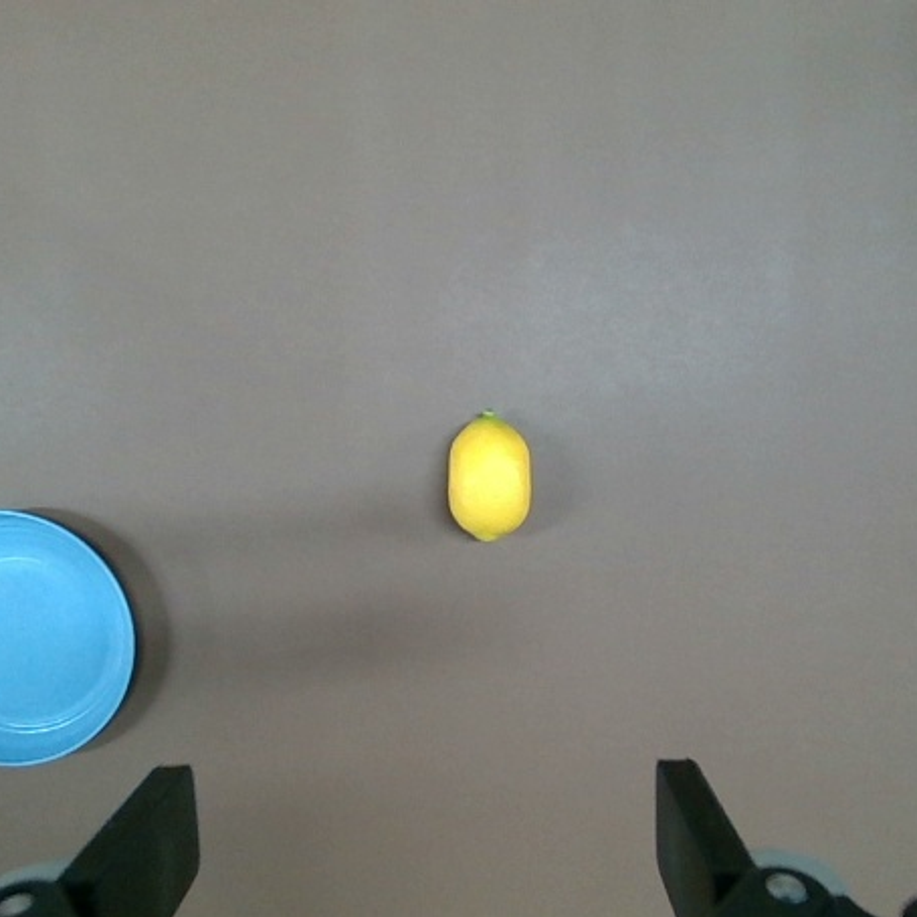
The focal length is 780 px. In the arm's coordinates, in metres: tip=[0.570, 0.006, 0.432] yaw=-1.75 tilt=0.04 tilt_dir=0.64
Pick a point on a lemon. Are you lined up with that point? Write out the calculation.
Lemon: at (489, 483)
Where the gripper would land: (474, 524)
Error right in the picture: about 0.011 m
Error up in the picture: about 0.029 m
Picture right, in the arm's axes = (cos(yaw), sin(yaw)) = (cos(-1.75), sin(-1.75)) = (-0.178, -0.984)
Picture up, in the arm's axes = (-sin(yaw), cos(yaw)) = (0.984, -0.178)
Move = error right * picture right + error up * picture up = 0.011 * (-0.178, -0.984) + 0.029 * (0.984, -0.178) = (0.027, -0.016) m
New position = tip + move = (0.570, 0.006) + (0.027, -0.016) = (0.597, -0.010) m
Distance to move = sqrt(0.027^2 + (-0.016)^2) = 0.031 m
Lined up (within 0.02 m)? 0.031 >= 0.02, so no
